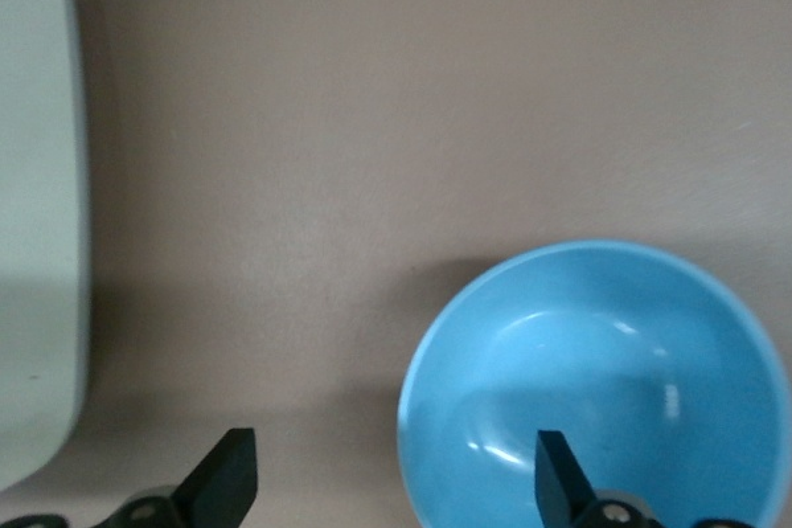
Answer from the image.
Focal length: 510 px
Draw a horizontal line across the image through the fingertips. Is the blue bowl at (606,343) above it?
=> Yes.
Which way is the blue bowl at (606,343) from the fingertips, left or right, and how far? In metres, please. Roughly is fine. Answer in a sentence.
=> To be in line with the blue bowl at (606,343), the fingertips should slide 0.09 metres right.
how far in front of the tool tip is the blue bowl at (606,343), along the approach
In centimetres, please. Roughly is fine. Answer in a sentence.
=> Projected onto the approach axis, the distance from the fingertips to the blue bowl at (606,343) comes to 6 centimetres.
